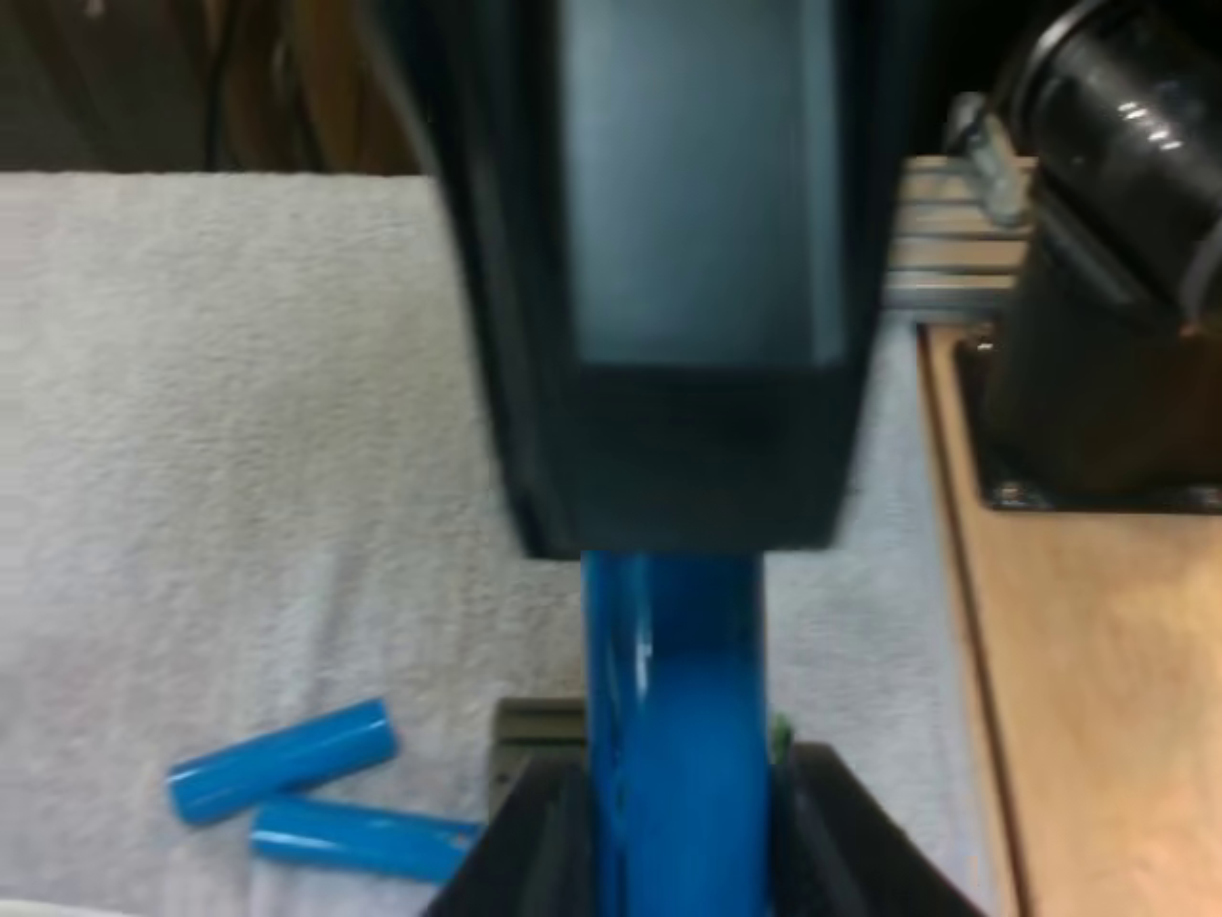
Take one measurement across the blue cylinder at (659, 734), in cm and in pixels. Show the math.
Physical size ≈ 1.5 cm
Edge pixels: (588, 737), (767, 731)
Apparent size = √((767 − 588)² + (737 − 731)²) = 179 px
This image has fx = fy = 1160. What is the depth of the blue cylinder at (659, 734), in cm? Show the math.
Depth = focal length × physical size ÷ apparent size = 1160 × 1.5 ÷ 179 = 9.7 cm
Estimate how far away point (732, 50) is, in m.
0.07
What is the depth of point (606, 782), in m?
0.10
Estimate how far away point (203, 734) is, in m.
0.37
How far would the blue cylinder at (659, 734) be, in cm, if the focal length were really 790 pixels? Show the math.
Depth = focal length × physical size ÷ apparent size = 790 × 1.5 ÷ 179 = 6.6 cm
